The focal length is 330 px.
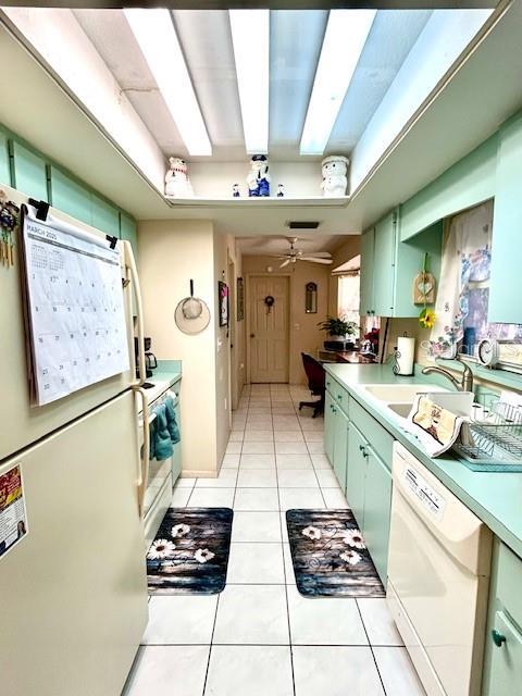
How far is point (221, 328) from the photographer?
3193mm

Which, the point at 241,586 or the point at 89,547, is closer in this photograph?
the point at 89,547

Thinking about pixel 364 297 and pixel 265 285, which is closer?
pixel 364 297

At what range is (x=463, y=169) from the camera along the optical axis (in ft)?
5.23

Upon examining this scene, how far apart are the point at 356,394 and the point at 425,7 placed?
167 cm

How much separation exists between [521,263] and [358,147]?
1.35 meters

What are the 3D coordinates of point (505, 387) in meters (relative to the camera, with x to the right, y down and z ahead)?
(1.13, 0.18, 1.54)

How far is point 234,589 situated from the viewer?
169 cm

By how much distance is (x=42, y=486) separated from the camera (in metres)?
0.77

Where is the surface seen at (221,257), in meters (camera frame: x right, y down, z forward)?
(-0.38, -0.87, 3.19)

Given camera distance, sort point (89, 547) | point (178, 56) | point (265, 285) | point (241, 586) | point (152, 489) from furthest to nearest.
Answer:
point (265, 285), point (152, 489), point (241, 586), point (178, 56), point (89, 547)

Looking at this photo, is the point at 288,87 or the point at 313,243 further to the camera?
the point at 313,243

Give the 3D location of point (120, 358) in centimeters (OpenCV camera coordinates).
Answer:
(-48, 4, 114)

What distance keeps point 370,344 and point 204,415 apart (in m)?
2.48

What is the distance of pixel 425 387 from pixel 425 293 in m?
0.67

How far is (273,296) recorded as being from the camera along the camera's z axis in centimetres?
649

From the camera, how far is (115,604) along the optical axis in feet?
3.69

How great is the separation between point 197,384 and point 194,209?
1.36m

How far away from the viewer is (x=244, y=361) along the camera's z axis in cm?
633

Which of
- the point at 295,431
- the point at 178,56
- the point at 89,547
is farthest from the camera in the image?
the point at 295,431

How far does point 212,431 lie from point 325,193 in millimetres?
2031

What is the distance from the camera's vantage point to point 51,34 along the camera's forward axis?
1.07 metres

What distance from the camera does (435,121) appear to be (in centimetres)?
130
